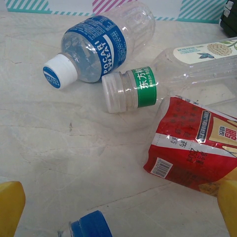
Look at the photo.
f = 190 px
To bring the fingertips to the red bottle at 201,148, the gripper must move 2.0 in to the right, 0.1 in up and 1.3 in forward.
To bring the fingertips to the Pocari bottle at 100,39, the gripper must move 0.8 in to the left, 2.3 in up and 5.6 in forward.
To bring the fingertips to the blue cap at 87,228, the gripper must move 0.7 in to the left, 1.0 in down and 0.0 in back.
